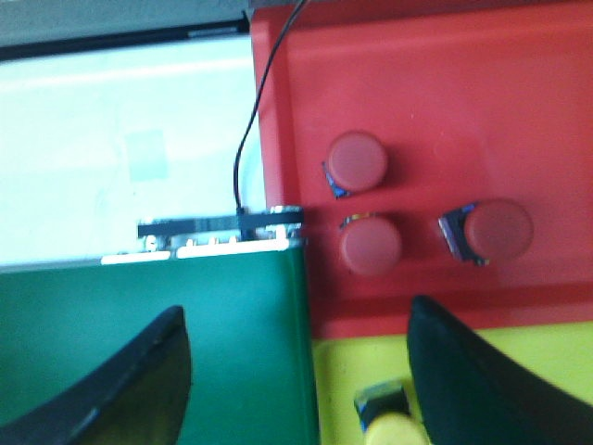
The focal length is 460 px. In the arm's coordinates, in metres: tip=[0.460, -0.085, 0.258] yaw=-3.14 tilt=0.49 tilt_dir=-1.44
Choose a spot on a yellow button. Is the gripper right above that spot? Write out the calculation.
Yellow button: pixel (394, 422)
Where the gripper would land: (323, 292)
Gap right in the picture ≈ 0.040 m
Gap up in the picture ≈ -0.071 m
Picture right, in the arm's axes = (cos(yaw), sin(yaw)) = (cos(-3.14), sin(-3.14)) = (-1.000, -0.002)
Picture up, in the arm's axes = (-sin(yaw), cos(yaw)) = (0.002, -1.000)
Move = gap right · picture right + gap up · picture up = 0.040 · (-1.000, -0.002) + (-0.071) · (0.002, -1.000) = (-0.040, 0.071) m
Goal = tip + move = (0.460, -0.085) + (-0.040, 0.071) = (0.420, -0.014) m
Length of the move = √((-0.040)² + 0.071²) = 0.081 m
Lined up (within 0.02 m)? 0.081 ≥ 0.02, so no
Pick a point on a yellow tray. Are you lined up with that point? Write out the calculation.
Yellow tray: pixel (343, 372)
Where the gripper would land: (323, 292)
Gap right in the picture ≈ 0.013 m
Gap up in the picture ≈ -0.059 m
Picture right, in the arm's axes = (cos(yaw), sin(yaw)) = (cos(-3.14), sin(-3.14)) = (-1.000, -0.002)
Picture up, in the arm's axes = (-sin(yaw), cos(yaw)) = (0.002, -1.000)
Move = gap right · picture right + gap up · picture up = 0.013 · (-1.000, -0.002) + (-0.059) · (0.002, -1.000) = (-0.013, 0.059) m
Goal = tip + move = (0.460, -0.085) + (-0.013, 0.059) = (0.447, -0.026) m
Length of the move = √((-0.013)² + 0.059²) = 0.060 m
Lined up (within 0.02 m)? 0.060 ≥ 0.02, so no
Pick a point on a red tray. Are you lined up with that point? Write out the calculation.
Red tray: pixel (426, 93)
Where the gripper would land: (323, 292)
Gap right in the picture ≈ 0.082 m
Gap up in the picture ≈ 0.149 m
Picture right, in the arm's axes = (cos(yaw), sin(yaw)) = (cos(-3.14), sin(-3.14)) = (-1.000, -0.002)
Picture up, in the arm's axes = (-sin(yaw), cos(yaw)) = (0.002, -1.000)
Move = gap right · picture right + gap up · picture up = 0.082 · (-1.000, -0.002) + 0.149 · (0.002, -1.000) = (-0.082, -0.149) m
Goal = tip + move = (0.460, -0.085) + (-0.082, -0.149) = (0.378, -0.234) m
Length of the move = √((-0.082)² + (-0.149)²) = 0.170 m
Lined up (within 0.02 m)? 0.170 ≥ 0.02, so no
